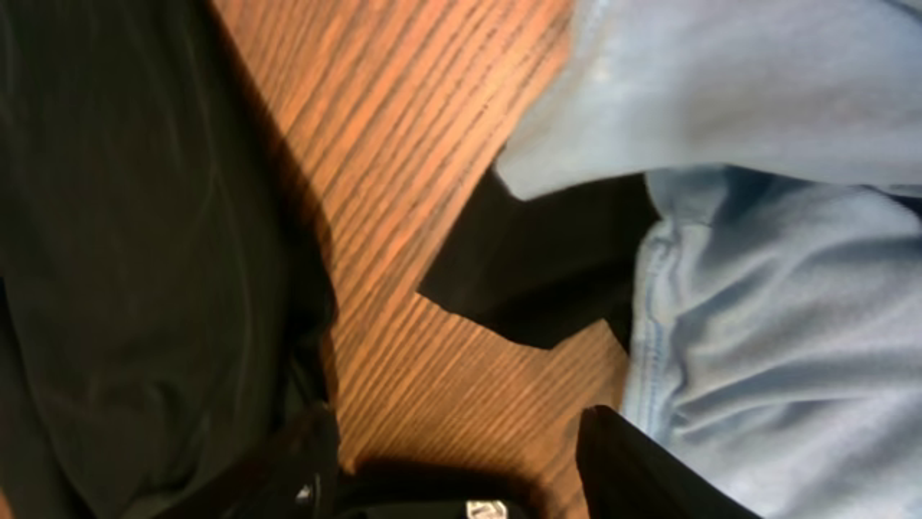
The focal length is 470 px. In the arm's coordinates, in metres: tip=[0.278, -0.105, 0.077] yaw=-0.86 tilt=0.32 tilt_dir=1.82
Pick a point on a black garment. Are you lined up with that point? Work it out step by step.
Black garment: pixel (542, 274)
Where the gripper would land: (518, 299)
Gap right in the image ≈ 0.008 m
Gap up in the image ≈ 0.011 m
Image right, in the arm's axes = (cos(yaw), sin(yaw)) = (cos(-0.86), sin(-0.86)) = (0.652, -0.758)
Image up, in the arm's axes = (-sin(yaw), cos(yaw)) = (0.758, 0.652)
Move = gap right × image right + gap up × image up = 0.008 × (0.652, -0.758) + 0.011 × (0.758, 0.652) = (0.014, 0.001) m
New position = tip + move = (0.278, -0.105) + (0.014, 0.001) = (0.292, -0.104) m
Distance to move = √(0.014² + 0.001²) = 0.014 m
Lined up (within 0.02 m)? 0.014 < 0.02, so yes
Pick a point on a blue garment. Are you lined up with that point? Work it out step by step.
Blue garment: pixel (778, 289)
Where the gripper would land: (518, 299)
Gap right in the image ≈ 0.072 m
Gap up in the image ≈ 0.017 m
Image right, in the arm's axes = (cos(yaw), sin(yaw)) = (cos(-0.86), sin(-0.86)) = (0.652, -0.758)
Image up, in the arm's axes = (-sin(yaw), cos(yaw)) = (0.758, 0.652)
Move = gap right × image right + gap up × image up = 0.072 × (0.652, -0.758) + 0.017 × (0.758, 0.652) = (0.060, -0.043) m
New position = tip + move = (0.278, -0.105) + (0.060, -0.043) = (0.338, -0.148) m
Distance to move = √(0.060² + (-0.043)²) = 0.074 m
Lined up (within 0.02 m)? 0.074 ≥ 0.02, so no
